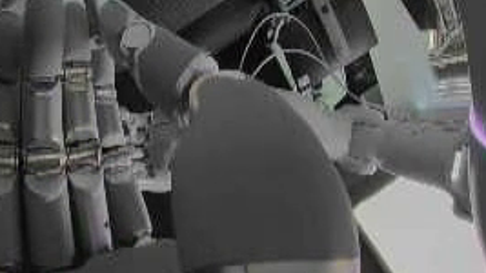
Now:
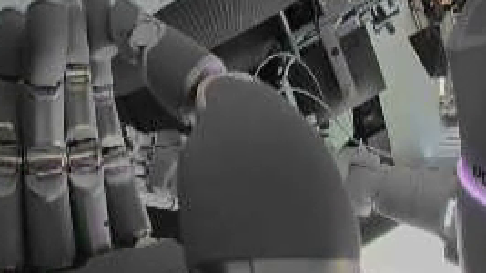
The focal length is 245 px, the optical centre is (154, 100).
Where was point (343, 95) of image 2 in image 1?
[335, 52]
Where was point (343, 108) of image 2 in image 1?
[336, 65]
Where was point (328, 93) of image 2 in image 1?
[322, 49]
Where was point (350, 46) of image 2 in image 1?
[340, 3]
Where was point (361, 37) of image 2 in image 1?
out of view
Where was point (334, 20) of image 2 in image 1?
out of view
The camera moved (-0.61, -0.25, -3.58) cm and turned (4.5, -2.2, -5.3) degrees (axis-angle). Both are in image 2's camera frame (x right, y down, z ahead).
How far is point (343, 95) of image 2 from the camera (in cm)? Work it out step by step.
In image 1: (335, 52)
Lens distortion: too large to triangulate
Depth by eye ≈ 113.0 cm
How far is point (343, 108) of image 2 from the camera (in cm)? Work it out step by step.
In image 1: (336, 65)
Lens distortion: too large to triangulate
Depth by eye ≈ 117.8 cm
